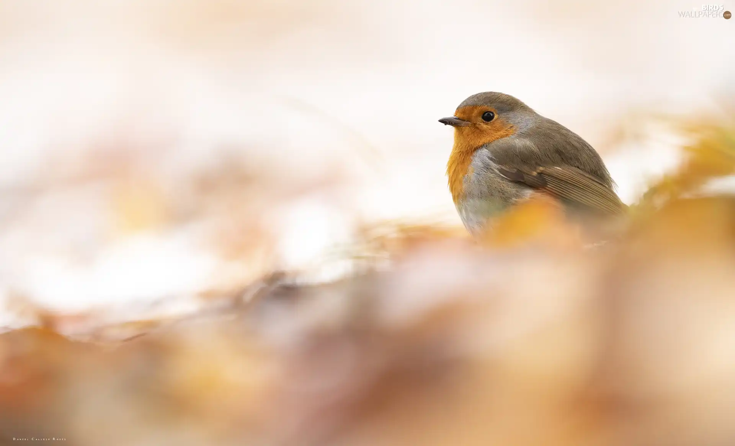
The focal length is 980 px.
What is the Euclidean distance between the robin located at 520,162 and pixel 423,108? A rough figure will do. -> It's about 70 millimeters.
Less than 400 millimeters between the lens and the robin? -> no
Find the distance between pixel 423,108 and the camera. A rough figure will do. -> It's about 562 millimeters away.
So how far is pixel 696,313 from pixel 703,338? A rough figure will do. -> Roughly 8 millimeters in a straight line.
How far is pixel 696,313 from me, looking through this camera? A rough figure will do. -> 294 millimeters or so.
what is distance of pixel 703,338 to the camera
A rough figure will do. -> Around 293 millimeters.
